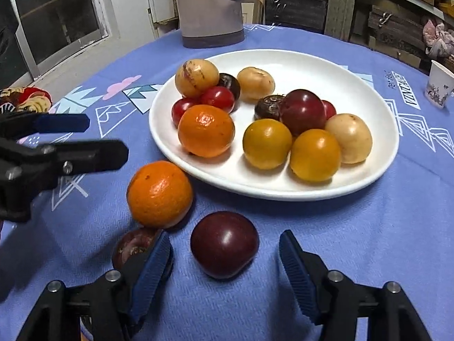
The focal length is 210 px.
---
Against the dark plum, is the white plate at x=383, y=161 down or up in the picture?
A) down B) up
B
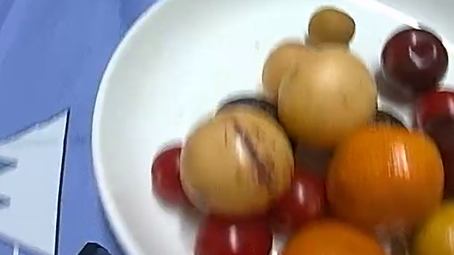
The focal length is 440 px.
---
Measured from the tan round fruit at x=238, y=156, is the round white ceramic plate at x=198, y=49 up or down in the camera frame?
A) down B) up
B
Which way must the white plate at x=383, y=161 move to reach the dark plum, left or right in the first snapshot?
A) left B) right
A
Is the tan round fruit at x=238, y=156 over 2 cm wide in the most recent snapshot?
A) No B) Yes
B
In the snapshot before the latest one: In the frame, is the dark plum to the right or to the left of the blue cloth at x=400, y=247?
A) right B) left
B
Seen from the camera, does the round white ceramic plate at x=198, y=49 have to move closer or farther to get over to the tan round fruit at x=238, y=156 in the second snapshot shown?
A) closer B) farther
A
